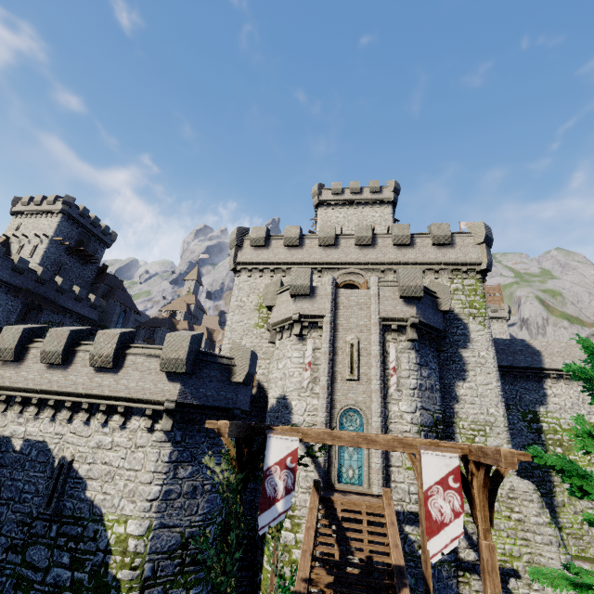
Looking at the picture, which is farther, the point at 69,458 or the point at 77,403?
the point at 77,403

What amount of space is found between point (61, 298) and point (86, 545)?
1558 inches

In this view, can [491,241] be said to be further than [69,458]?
Yes

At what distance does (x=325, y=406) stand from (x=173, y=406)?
791 cm

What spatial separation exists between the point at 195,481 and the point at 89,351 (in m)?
8.62

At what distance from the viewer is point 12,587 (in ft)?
40.4

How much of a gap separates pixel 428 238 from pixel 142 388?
22388 mm

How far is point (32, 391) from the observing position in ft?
50.3

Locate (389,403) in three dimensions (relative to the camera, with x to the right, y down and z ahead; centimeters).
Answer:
(519, 598, 1670)

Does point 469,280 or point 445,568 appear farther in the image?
point 469,280

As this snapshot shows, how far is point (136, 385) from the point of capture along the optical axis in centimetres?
1455

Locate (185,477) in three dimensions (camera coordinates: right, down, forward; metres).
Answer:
(-5.21, 8.41, 13.84)

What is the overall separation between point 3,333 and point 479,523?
22691 mm

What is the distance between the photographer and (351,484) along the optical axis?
15555 mm

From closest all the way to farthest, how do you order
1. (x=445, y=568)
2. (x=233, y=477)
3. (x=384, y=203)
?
(x=233, y=477) → (x=445, y=568) → (x=384, y=203)

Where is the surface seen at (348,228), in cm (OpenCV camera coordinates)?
(672, -889, 3872)

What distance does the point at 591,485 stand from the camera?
544cm

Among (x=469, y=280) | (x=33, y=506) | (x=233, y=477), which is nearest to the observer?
(x=233, y=477)

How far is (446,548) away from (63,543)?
15556 millimetres

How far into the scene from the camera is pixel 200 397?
14.7m

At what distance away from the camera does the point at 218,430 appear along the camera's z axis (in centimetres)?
660

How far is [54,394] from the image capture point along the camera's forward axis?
49.6ft

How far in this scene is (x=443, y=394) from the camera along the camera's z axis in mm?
19516
